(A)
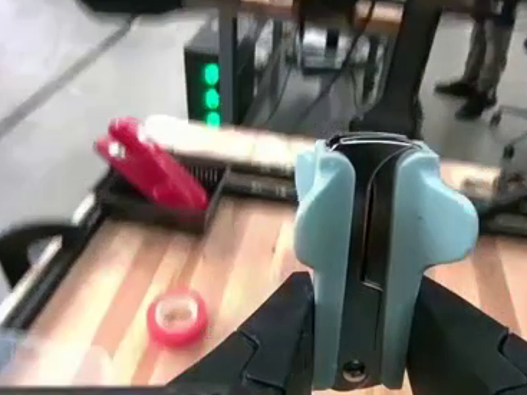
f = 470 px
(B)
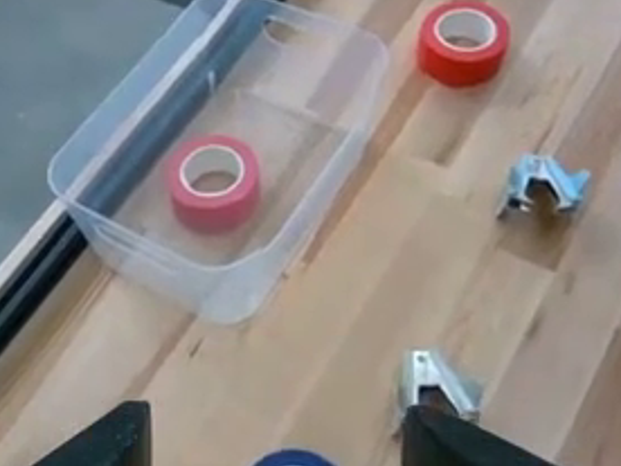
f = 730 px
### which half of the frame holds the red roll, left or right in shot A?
left

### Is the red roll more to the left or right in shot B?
right

